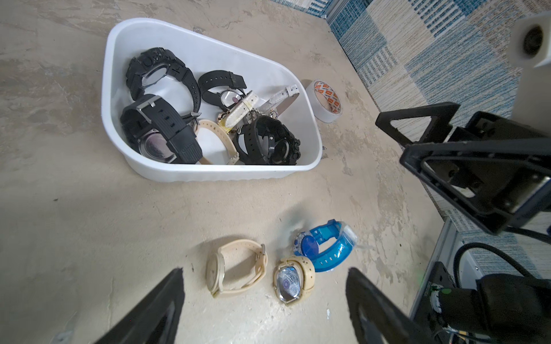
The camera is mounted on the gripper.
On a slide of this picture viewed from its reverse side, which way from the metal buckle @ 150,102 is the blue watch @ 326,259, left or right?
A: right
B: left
B
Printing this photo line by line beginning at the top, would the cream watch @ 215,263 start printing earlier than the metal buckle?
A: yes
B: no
B
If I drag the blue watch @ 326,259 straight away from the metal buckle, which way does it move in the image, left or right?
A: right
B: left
A
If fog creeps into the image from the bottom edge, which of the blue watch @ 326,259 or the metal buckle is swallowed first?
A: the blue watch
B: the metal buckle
A
